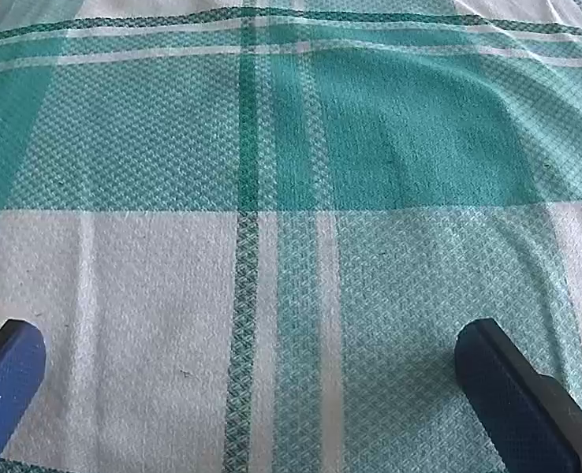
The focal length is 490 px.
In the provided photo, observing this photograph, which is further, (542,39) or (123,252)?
(542,39)

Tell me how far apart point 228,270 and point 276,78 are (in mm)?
75

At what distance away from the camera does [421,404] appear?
10.9cm

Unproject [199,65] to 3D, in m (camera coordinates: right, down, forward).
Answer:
(-0.033, -0.063, 0.168)

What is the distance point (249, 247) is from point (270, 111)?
5.1 centimetres

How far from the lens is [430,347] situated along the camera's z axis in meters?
0.12

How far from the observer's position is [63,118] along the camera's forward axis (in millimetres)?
156

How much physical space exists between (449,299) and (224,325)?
0.06m

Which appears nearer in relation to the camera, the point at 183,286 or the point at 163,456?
the point at 163,456

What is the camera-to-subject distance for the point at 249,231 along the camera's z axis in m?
0.13

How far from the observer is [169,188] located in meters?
0.14

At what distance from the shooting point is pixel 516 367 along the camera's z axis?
0.291 ft

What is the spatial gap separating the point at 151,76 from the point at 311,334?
110 mm

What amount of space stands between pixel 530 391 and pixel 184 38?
0.17m

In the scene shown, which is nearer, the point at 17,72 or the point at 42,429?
the point at 42,429

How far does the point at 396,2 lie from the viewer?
0.19 metres

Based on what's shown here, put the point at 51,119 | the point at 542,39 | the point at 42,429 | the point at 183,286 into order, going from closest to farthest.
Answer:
the point at 42,429 < the point at 183,286 < the point at 51,119 < the point at 542,39

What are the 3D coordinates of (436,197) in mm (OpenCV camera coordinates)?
(43, -11, 139)

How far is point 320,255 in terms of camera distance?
130 millimetres

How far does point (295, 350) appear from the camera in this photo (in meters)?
0.12

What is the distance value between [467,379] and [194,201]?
3.47 inches

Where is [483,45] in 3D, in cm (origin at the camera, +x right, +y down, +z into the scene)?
(8.0, -7.6, 17.7)

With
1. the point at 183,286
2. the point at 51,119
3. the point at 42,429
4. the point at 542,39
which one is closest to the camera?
the point at 42,429
